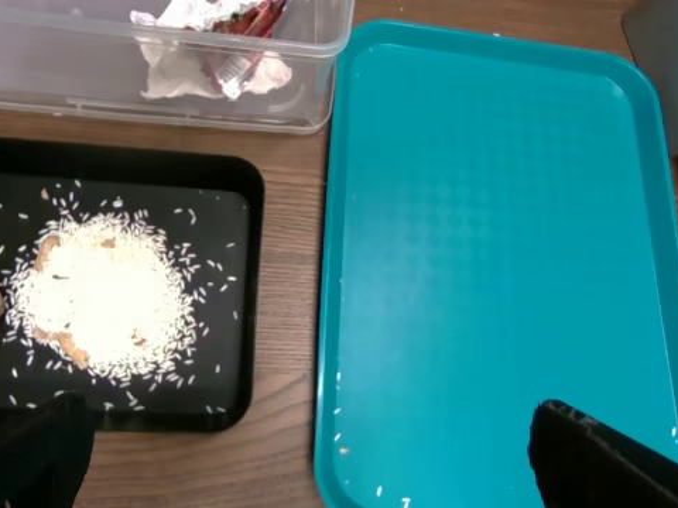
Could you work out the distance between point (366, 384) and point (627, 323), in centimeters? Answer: ~22.6 centimeters
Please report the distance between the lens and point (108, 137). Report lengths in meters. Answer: Estimated at 0.352 meters.
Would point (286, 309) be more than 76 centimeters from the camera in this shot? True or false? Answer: False
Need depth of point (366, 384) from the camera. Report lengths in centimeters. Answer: Its depth is about 33.4 centimeters.
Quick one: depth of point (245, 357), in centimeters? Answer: 31.9 centimeters.
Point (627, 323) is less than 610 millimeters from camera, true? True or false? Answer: True
